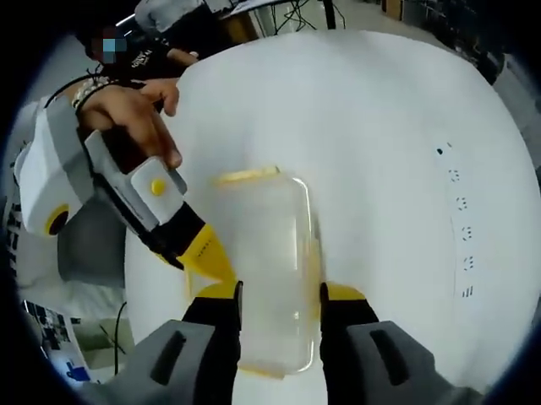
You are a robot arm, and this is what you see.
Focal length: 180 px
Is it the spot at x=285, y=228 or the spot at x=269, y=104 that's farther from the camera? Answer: spot at x=269, y=104
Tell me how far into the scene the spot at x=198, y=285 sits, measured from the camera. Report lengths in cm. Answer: 21.0
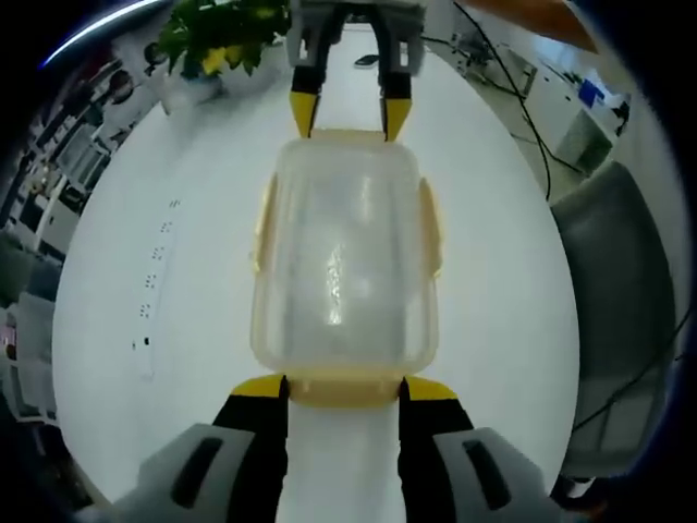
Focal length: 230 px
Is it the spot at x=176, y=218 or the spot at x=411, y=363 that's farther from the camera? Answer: spot at x=176, y=218
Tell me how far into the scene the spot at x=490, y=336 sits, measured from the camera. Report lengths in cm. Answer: 20.0
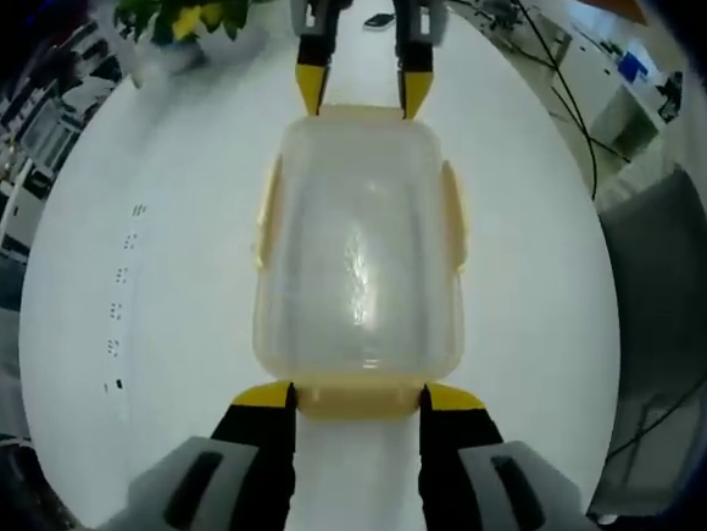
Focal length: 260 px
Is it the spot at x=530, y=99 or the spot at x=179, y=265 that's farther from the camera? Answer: spot at x=530, y=99
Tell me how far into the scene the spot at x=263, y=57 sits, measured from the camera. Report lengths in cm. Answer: 33.8
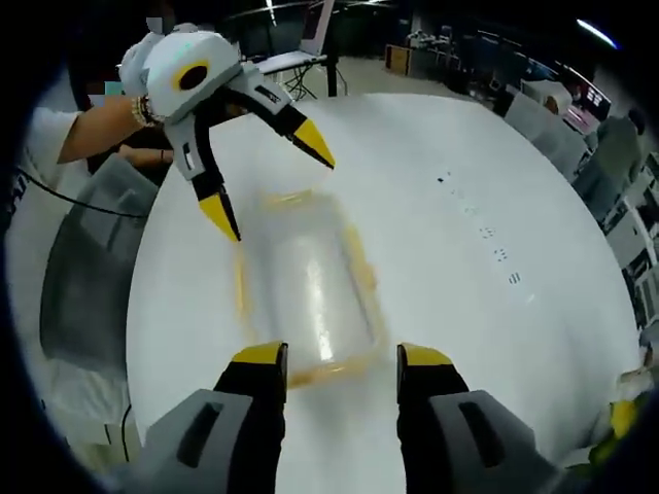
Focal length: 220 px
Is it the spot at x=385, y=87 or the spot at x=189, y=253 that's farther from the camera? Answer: spot at x=385, y=87
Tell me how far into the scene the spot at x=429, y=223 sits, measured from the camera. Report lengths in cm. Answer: 29.5
